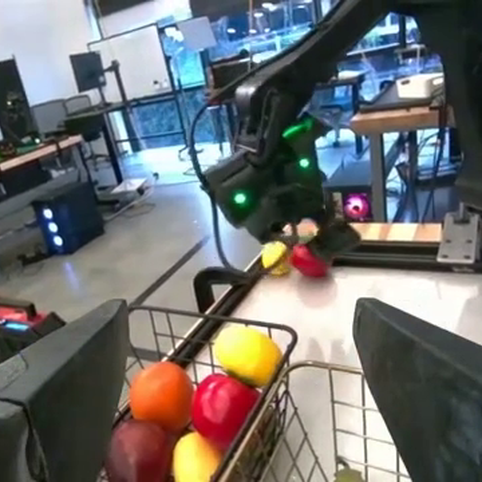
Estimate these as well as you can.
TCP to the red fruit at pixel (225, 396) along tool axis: 23 cm.
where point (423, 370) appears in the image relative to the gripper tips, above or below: Below.
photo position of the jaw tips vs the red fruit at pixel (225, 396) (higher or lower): Higher.
